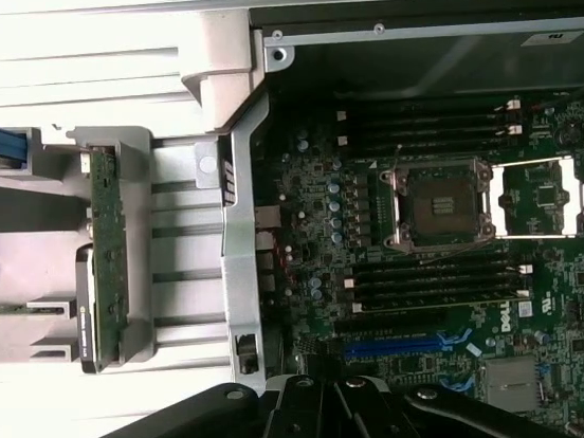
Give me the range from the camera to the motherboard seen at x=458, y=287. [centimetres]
Somewhere near 34.8 centimetres.
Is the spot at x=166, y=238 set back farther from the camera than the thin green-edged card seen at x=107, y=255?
yep
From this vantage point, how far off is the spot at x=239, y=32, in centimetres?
The spot at x=239, y=32 sits about 20.1 centimetres away.
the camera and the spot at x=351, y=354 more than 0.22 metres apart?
yep
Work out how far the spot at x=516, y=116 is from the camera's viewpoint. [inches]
Approximately 13.2 inches.
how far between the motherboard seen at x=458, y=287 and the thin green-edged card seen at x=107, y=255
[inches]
About 11.1 inches apart.
